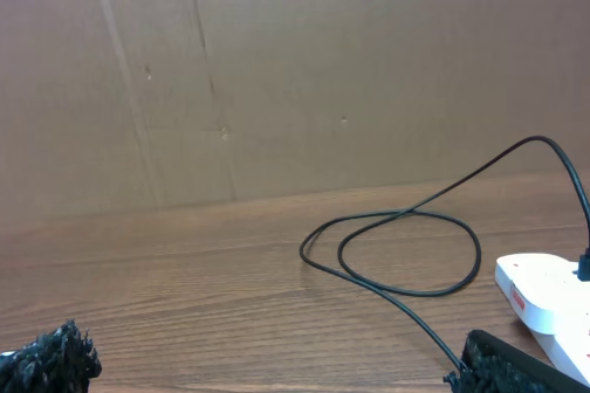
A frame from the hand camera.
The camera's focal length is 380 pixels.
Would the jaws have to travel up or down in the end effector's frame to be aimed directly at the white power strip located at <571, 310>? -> It's down in the gripper's frame.
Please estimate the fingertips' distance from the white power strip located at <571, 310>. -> My estimate: 269 millimetres.
